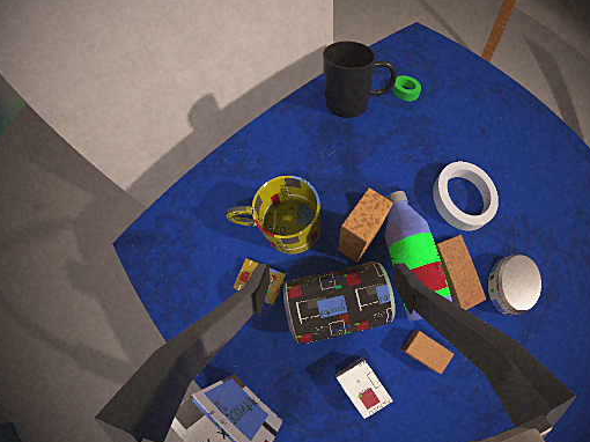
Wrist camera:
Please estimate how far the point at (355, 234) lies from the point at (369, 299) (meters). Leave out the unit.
0.07
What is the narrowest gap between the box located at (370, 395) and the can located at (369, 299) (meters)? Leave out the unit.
0.04
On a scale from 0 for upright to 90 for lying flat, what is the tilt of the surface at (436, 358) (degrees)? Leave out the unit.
90
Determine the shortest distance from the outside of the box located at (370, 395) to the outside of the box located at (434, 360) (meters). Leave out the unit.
0.04
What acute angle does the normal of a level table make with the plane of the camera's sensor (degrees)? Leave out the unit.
68
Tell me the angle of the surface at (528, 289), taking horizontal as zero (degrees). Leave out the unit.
0
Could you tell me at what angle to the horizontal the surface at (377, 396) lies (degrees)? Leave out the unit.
0
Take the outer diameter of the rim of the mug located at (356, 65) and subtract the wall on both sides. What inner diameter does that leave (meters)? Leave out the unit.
0.07
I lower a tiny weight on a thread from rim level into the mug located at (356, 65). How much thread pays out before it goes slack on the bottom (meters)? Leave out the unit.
0.10
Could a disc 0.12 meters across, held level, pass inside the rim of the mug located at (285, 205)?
no
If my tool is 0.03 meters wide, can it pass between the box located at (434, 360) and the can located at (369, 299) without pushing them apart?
yes
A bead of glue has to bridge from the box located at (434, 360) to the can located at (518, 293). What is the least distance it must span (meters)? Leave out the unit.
0.09
